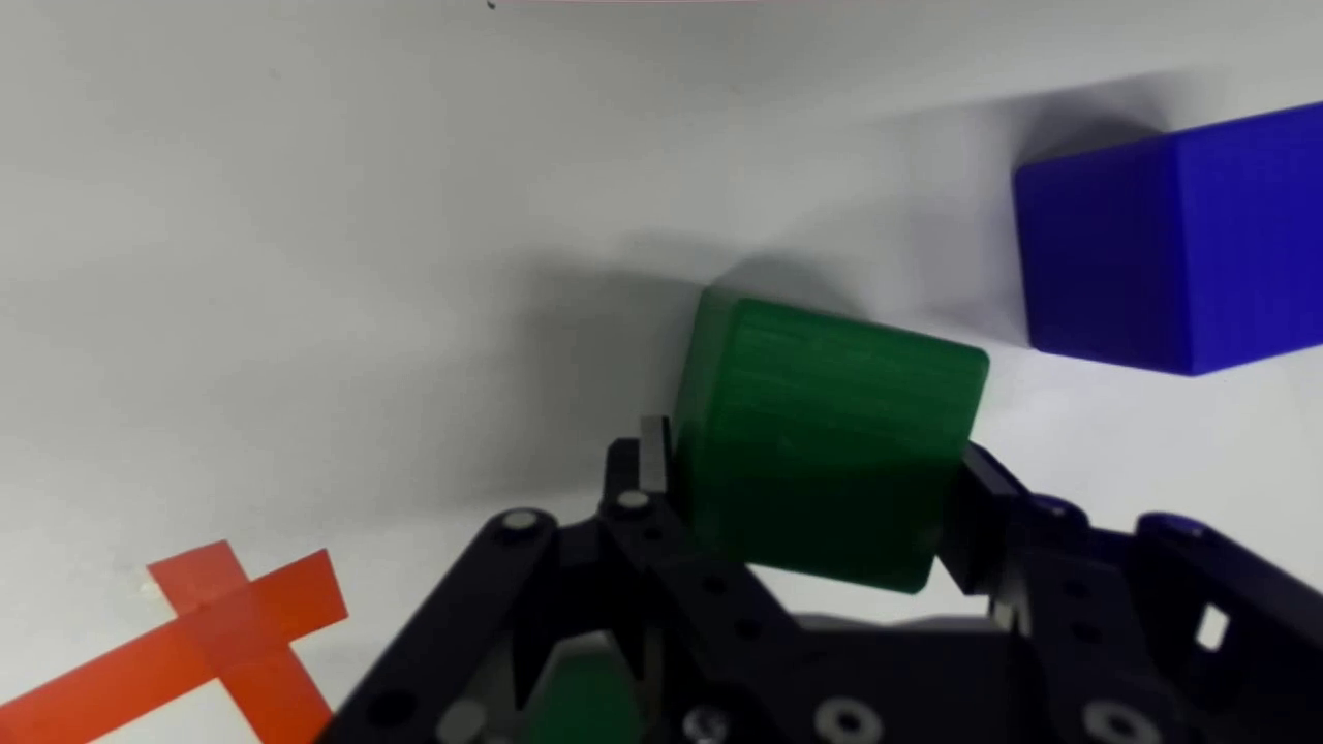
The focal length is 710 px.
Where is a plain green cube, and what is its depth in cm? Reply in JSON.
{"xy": [842, 403], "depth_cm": 13.6}
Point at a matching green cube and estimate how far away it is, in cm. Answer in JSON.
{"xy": [586, 698], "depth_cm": 16.3}
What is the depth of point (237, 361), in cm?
16.2
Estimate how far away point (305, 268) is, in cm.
16.2
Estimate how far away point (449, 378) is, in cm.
17.0
